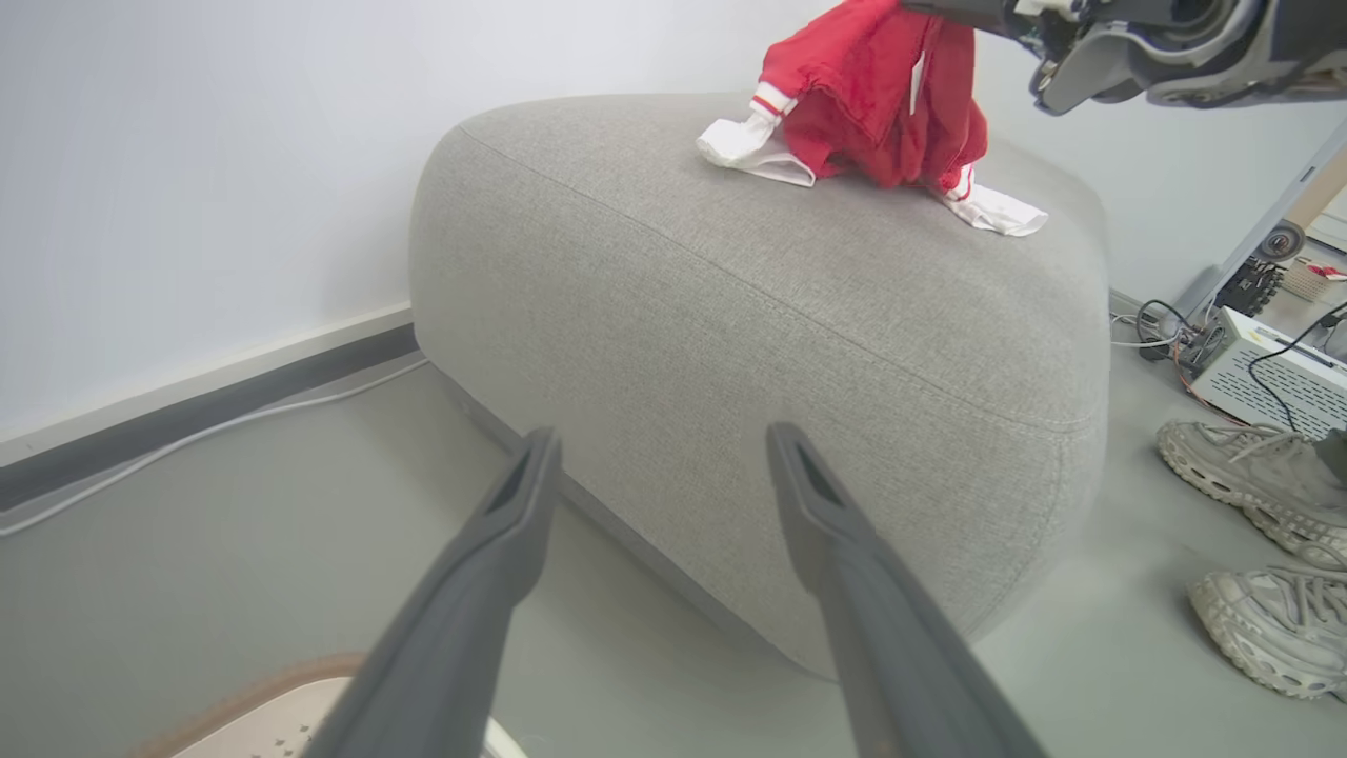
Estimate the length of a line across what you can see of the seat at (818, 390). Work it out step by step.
Real size ≈ 54.6 cm
Edges: (413, 316), (1106, 444)
Apparent size = √((1106 - 413)² + (444 - 316)²) = 705 px
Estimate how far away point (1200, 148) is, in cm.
106.1
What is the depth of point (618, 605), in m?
0.50
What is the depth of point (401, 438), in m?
0.59
